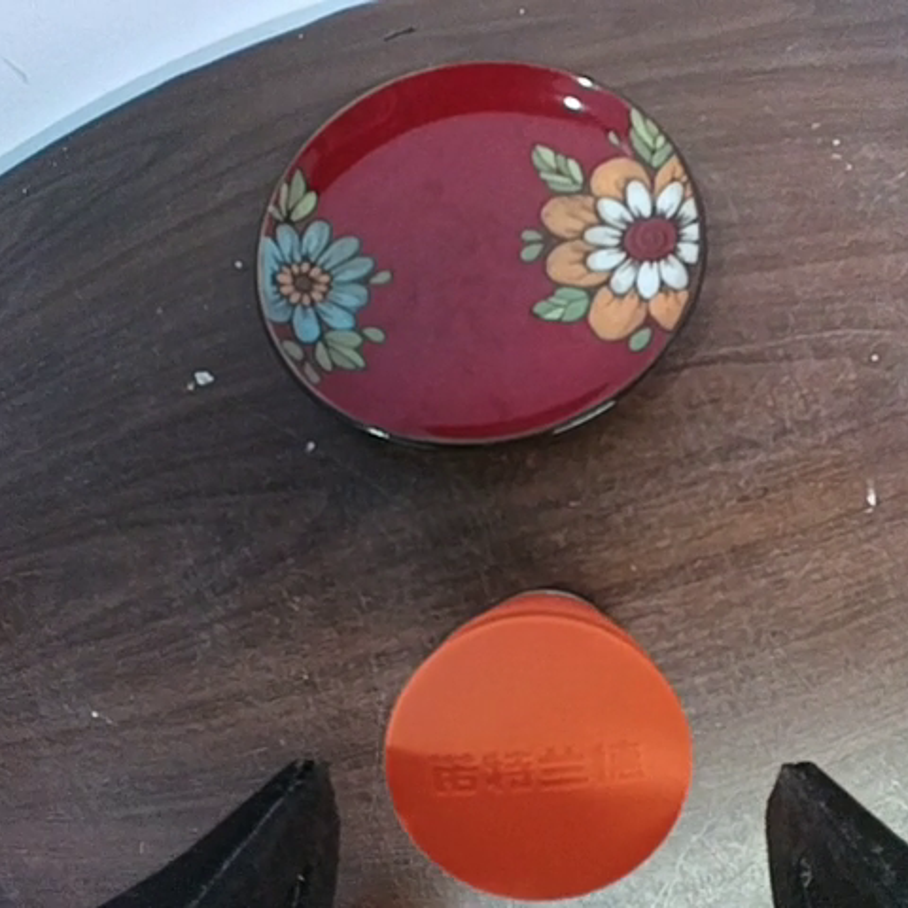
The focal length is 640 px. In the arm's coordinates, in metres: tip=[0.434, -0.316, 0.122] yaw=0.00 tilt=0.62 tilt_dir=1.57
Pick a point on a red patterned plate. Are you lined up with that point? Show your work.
Red patterned plate: pixel (481, 256)
Spot straight below the gripper: (554, 799)
Gap right in the picture ≈ -0.027 m
Gap up in the picture ≈ 0.151 m
Picture right, in the arm's axes = (cos(yaw), sin(yaw)) = (cos(0.00), sin(0.00)) = (1.000, 0.000)
Picture up, in the arm's axes = (-sin(yaw), cos(yaw)) = (0.000, 1.000)
Move = gap right × picture right + gap up × picture up = -0.027 × (1.000, 0.000) + 0.151 × (0.000, 1.000) = (-0.027, 0.151) m
New position = tip + move = (0.434, -0.316) + (-0.027, 0.151) = (0.407, -0.165) m
Length of the move = √((-0.027)² + 0.151²) = 0.153 m
Lined up (within 0.02 m)? 0.153 ≥ 0.02, so no
